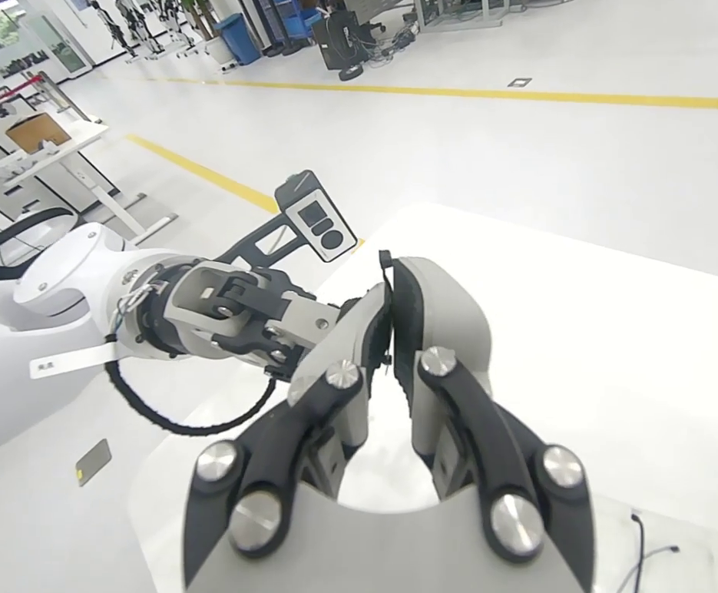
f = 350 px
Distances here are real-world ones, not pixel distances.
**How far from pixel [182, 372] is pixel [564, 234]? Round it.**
about 1.7 metres

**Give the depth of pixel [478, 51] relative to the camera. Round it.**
about 2.7 metres

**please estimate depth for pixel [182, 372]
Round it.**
about 1.6 metres

